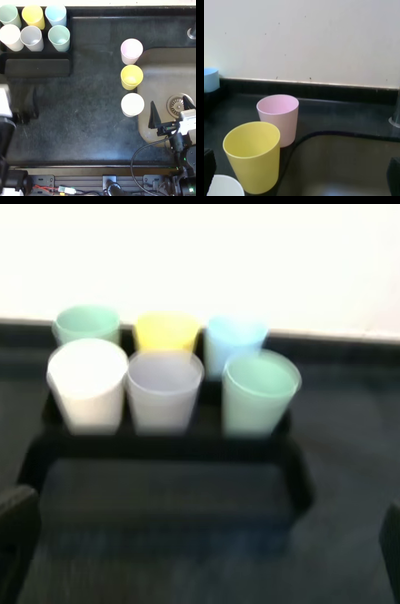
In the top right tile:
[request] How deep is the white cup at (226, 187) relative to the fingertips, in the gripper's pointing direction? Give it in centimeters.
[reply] 9.7 centimeters
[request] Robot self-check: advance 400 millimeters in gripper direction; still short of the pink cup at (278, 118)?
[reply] no
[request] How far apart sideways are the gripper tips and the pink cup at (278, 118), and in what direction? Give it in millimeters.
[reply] 42 millimeters to the left
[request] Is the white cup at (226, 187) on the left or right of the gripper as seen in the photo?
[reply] left
